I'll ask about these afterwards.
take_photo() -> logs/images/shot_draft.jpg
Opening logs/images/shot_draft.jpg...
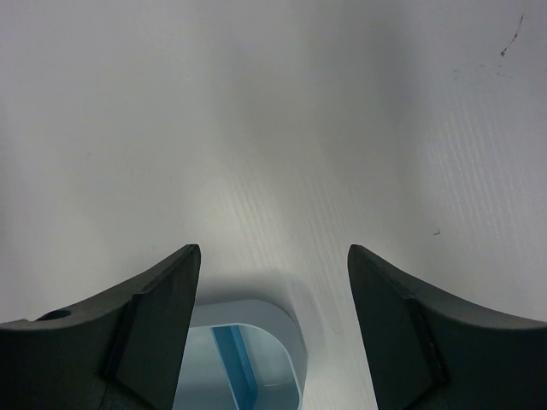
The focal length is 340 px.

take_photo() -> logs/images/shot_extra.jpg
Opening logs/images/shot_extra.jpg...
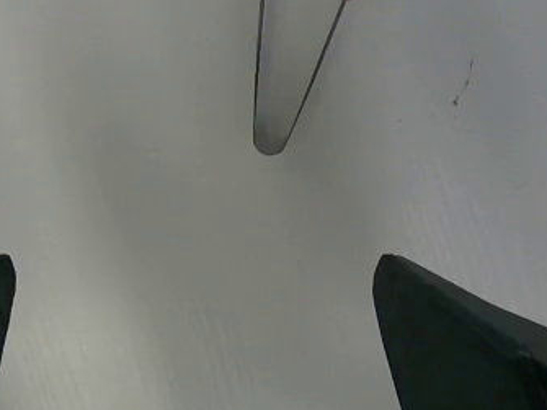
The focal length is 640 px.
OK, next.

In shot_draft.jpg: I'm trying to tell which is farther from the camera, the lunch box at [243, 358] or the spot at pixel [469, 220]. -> My answer is the lunch box at [243, 358].
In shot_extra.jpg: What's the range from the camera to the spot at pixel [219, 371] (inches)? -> I'd say 12.3 inches.
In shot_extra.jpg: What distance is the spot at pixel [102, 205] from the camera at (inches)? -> 12.3 inches from the camera.
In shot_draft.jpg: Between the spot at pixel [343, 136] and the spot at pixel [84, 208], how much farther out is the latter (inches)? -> 2.6 inches farther.
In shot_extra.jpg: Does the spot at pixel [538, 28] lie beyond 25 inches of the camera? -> no
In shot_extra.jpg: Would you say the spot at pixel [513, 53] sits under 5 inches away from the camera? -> no
